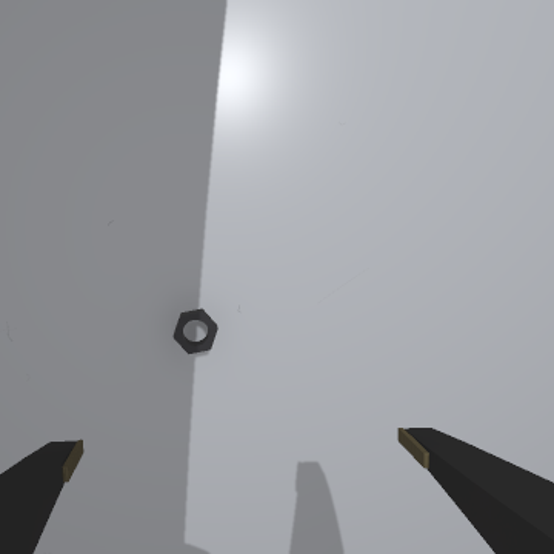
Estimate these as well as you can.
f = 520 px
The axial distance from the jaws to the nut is 107 mm.
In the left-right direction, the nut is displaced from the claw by 13 mm left.
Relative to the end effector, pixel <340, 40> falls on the right.
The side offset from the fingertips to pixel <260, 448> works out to 20 mm right.
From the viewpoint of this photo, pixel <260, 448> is 270 mm away.
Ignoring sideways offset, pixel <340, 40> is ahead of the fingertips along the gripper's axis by 117 mm.
